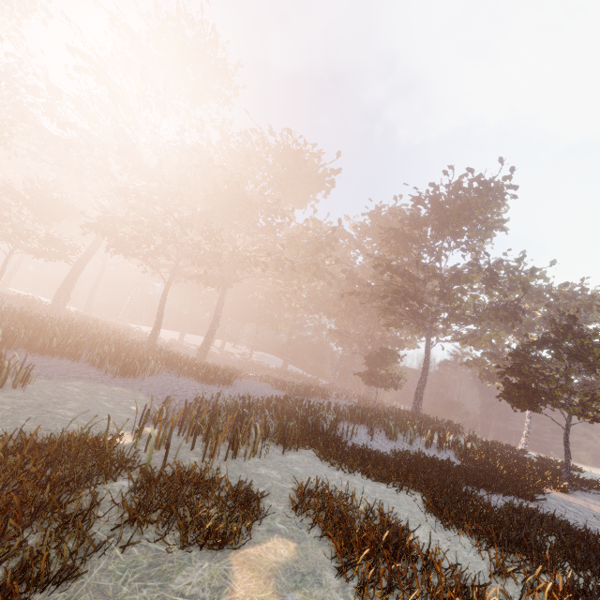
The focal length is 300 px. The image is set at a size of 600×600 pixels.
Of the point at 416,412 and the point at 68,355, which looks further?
the point at 416,412

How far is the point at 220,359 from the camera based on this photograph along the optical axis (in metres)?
53.2

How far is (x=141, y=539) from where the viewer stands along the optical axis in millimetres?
4480

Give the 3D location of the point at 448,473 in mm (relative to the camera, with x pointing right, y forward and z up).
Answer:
(5955, 12023, -6970)

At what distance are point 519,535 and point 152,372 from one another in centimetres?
2082

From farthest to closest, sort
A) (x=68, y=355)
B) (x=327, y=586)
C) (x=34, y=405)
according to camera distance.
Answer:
1. (x=68, y=355)
2. (x=34, y=405)
3. (x=327, y=586)

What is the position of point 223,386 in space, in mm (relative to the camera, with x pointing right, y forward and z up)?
(-6650, 26109, -7547)

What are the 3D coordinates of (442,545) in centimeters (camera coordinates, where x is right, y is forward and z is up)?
(304, 638, -521)

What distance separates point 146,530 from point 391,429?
15421 millimetres

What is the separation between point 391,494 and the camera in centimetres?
877

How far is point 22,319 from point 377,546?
2531 cm

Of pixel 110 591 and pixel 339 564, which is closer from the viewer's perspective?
pixel 110 591

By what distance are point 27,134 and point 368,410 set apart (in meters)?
40.7

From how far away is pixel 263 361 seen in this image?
74.1m

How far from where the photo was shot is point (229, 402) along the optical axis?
56.6 feet

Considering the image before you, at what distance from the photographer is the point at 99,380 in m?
16.7

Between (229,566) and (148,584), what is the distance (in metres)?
1.10

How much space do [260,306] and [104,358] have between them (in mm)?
49154

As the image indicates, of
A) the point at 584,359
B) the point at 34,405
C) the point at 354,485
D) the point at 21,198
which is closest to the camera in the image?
the point at 354,485

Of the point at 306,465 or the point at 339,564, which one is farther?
the point at 306,465

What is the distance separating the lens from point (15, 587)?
3051mm

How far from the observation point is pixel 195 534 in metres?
4.76

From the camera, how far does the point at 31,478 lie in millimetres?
5453
